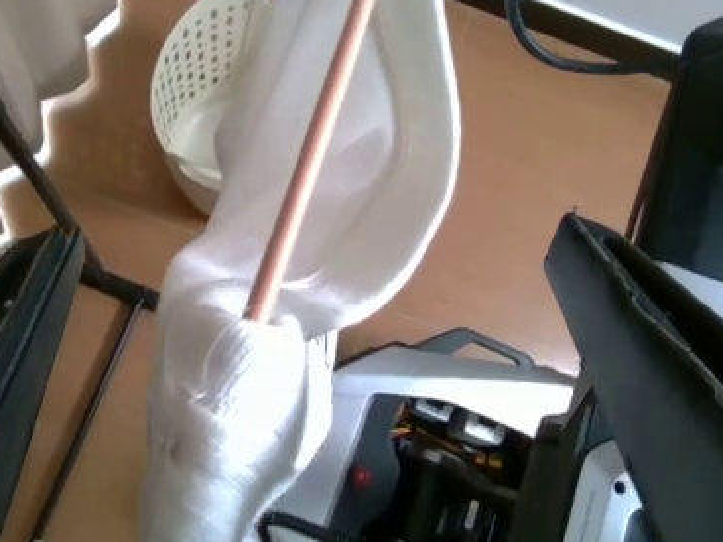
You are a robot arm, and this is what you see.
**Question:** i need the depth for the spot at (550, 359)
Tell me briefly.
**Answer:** Looks like 141.4 cm.

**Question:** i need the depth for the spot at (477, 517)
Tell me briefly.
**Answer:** Looks like 107.9 cm.

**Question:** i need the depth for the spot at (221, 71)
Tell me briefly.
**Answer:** Looks like 126.8 cm.

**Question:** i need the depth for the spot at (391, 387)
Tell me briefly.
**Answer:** Looks like 109.3 cm.

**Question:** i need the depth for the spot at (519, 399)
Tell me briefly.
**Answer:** Looks like 113.9 cm.

